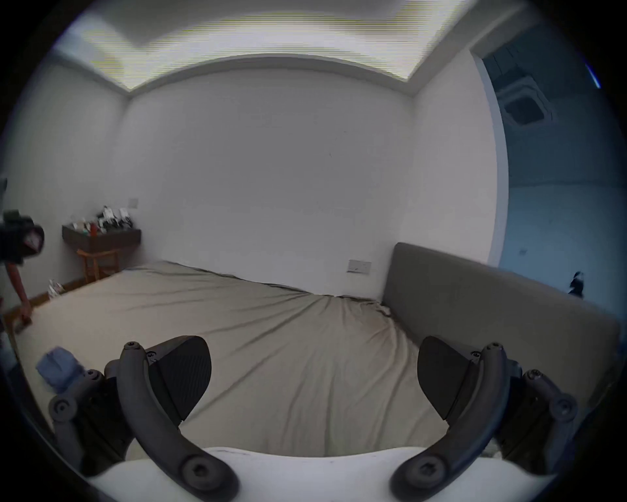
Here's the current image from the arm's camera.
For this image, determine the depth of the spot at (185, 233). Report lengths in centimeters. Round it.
Around 129cm.
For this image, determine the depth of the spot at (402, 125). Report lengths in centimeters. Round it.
Around 121cm.
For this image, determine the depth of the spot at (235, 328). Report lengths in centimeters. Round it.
Around 75cm.
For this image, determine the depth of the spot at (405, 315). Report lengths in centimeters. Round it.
Around 101cm.
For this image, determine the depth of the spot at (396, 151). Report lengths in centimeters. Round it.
Around 125cm.
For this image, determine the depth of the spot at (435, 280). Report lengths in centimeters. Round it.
Around 80cm.
